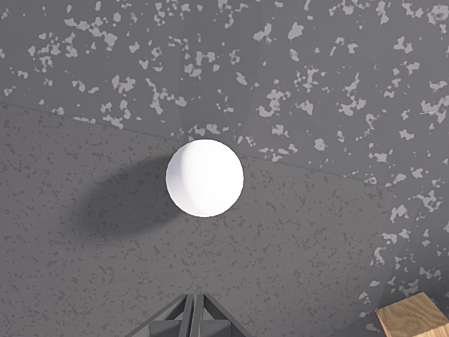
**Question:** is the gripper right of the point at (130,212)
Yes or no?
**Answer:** yes

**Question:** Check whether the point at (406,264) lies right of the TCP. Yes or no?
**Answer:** yes

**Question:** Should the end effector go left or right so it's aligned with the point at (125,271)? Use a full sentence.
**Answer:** To center on the point at (125,271), the arm must translate left.

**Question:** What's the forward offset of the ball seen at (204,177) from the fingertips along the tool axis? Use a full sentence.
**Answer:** Depth-wise, along the approach, the ball seen at (204,177) lies in front of the fingers by 3.3 in.

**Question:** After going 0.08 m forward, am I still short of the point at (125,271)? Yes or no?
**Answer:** yes

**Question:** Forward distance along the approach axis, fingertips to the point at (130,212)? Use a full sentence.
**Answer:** The gripper's remaining advance to be level with the point at (130,212) is 4.9 in.

